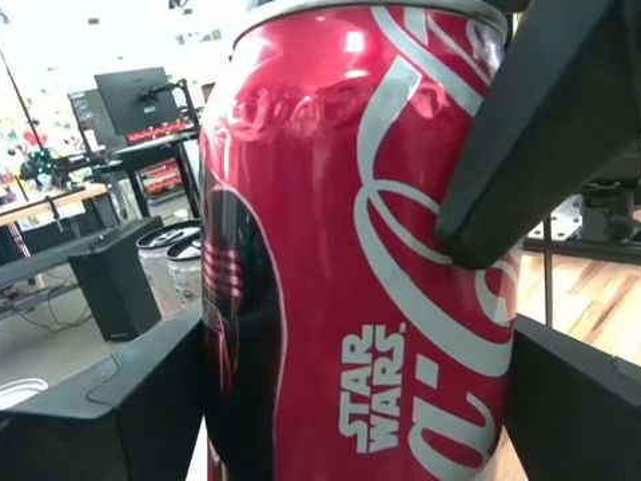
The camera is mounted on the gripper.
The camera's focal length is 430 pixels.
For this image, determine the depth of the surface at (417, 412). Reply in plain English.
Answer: The camera is 7.2 centimetres from the surface at (417, 412).
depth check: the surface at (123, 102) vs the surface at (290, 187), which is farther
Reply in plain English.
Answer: I'd go with the surface at (123, 102).
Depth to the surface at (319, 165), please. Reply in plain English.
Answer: Close to 6.9 centimetres.
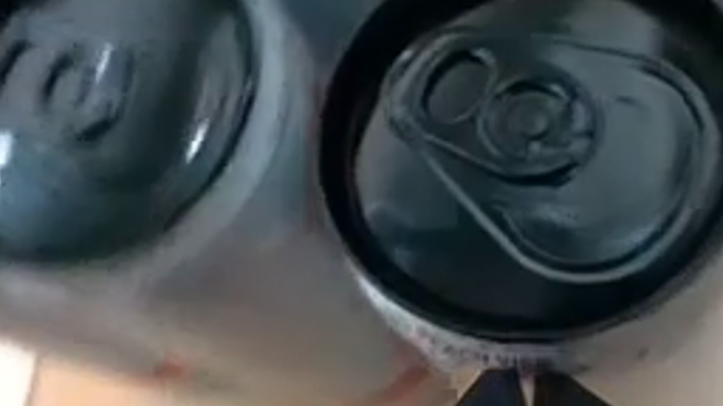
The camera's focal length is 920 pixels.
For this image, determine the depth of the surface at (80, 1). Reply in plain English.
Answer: The camera is 13.6 centimetres from the surface at (80, 1).
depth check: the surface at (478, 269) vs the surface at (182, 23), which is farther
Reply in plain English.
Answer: I'd go with the surface at (182, 23).
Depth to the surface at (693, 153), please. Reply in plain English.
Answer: Close to 10.2 centimetres.
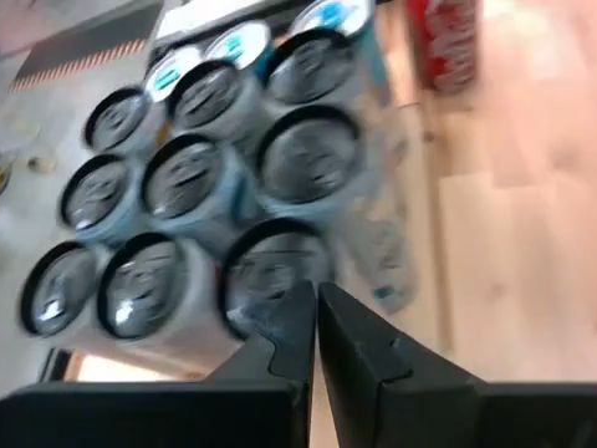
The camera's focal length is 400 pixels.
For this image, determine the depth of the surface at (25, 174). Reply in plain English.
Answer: The camera is 240.1 centimetres from the surface at (25, 174).
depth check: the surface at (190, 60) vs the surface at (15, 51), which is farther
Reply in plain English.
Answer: I'd go with the surface at (15, 51).
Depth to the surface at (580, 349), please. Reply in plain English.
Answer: Close to 27.6 centimetres.
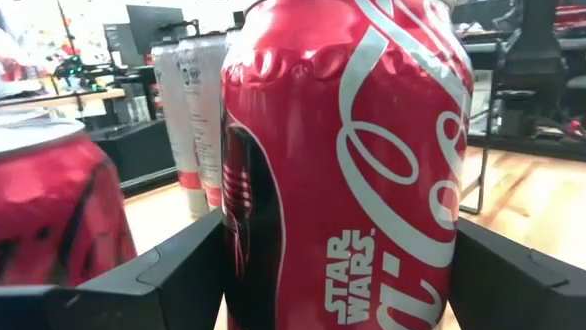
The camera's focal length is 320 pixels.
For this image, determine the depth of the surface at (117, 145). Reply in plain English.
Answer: The camera is 223.0 centimetres from the surface at (117, 145).
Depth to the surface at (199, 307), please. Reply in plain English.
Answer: Close to 7.7 centimetres.
